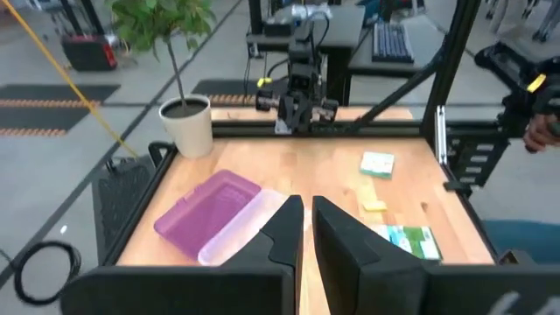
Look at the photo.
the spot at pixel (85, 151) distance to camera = 229.3 cm
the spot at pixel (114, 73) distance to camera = 351.5 cm
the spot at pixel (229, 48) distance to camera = 399.0 cm
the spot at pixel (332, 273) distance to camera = 8.0 cm
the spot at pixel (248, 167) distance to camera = 75.4 cm
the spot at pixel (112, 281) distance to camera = 3.6 cm
